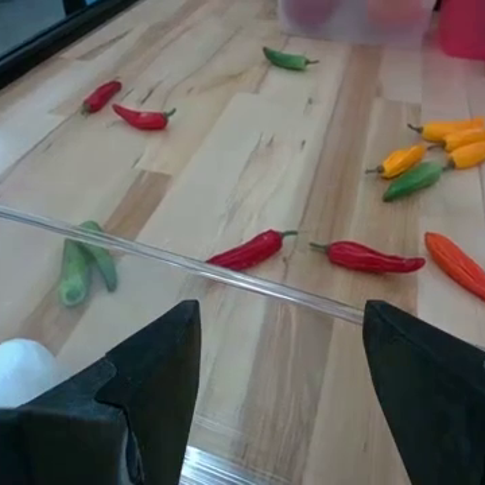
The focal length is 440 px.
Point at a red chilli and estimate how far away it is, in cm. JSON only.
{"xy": [350, 255], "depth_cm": 26.0}
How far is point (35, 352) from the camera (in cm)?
16.1
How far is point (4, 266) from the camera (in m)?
0.26
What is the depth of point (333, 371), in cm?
21.5
